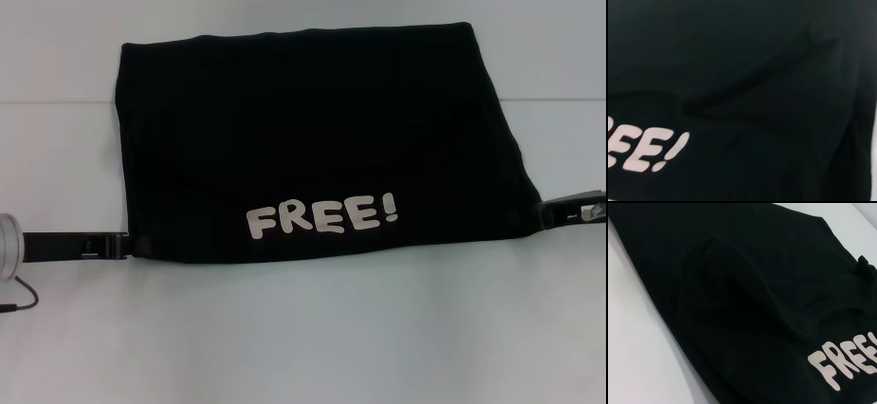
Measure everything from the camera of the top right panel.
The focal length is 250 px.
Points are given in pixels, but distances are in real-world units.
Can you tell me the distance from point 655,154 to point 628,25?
294 millimetres

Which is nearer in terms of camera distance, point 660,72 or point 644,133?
point 644,133

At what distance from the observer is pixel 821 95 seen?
0.892ft

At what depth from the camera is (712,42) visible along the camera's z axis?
37.6 cm

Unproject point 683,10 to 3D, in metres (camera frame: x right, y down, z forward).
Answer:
(-0.110, -0.163, 0.456)

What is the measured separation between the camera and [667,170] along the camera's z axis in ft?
0.834

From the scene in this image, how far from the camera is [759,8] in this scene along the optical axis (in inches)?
15.98

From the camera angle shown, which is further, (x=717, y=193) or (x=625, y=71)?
(x=625, y=71)

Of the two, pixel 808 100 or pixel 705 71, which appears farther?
pixel 705 71

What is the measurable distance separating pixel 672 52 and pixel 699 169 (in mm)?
204

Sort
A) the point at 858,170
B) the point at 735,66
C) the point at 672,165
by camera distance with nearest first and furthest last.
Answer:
the point at 858,170
the point at 672,165
the point at 735,66

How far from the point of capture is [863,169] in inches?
8.48

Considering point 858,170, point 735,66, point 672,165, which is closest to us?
point 858,170

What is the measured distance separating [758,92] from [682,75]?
11.2 cm

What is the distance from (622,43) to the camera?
42.8 centimetres

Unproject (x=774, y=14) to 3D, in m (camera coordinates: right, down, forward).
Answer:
(0.045, -0.131, 0.386)

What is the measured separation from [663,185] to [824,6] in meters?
0.318

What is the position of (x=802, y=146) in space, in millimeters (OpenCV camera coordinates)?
(53, 43, 238)

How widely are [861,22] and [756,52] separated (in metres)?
0.142

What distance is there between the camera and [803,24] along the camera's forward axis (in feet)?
1.167

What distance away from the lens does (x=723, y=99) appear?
299mm

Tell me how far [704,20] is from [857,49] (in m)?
0.240

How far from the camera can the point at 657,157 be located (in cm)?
26.7
